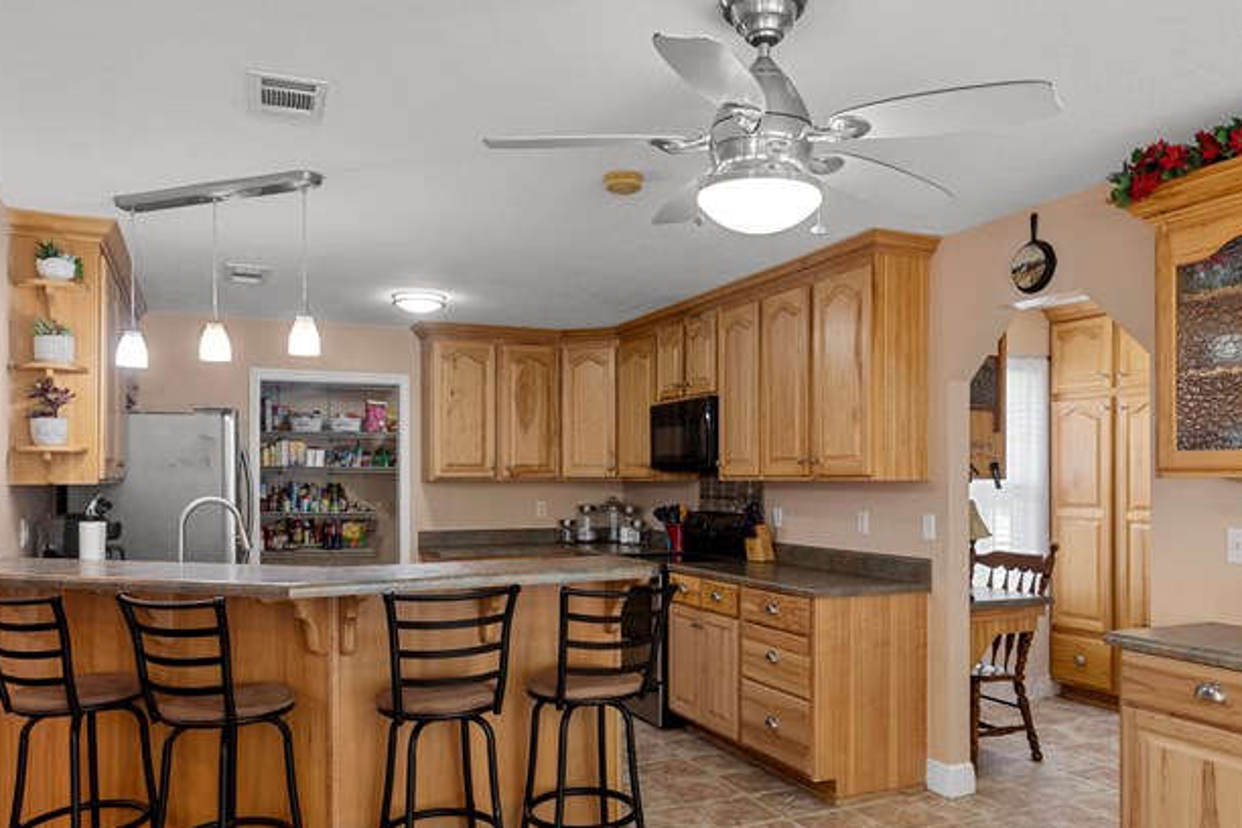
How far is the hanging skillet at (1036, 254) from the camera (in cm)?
378.7
